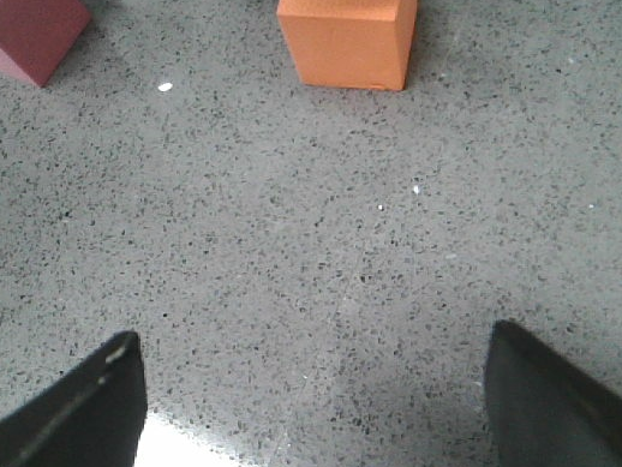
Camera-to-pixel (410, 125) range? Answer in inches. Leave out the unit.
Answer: 12.7
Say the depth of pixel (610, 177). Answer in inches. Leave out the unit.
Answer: 11.5
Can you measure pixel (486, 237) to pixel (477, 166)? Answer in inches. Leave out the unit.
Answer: 1.6
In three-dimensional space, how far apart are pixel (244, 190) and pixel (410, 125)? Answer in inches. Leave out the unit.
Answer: 3.8
